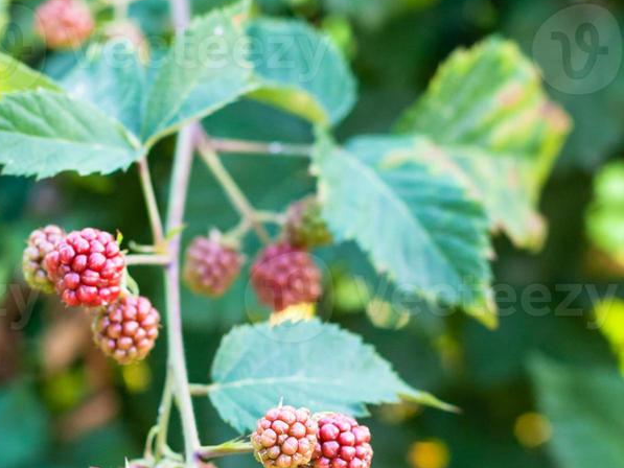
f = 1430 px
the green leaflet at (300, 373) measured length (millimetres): 48
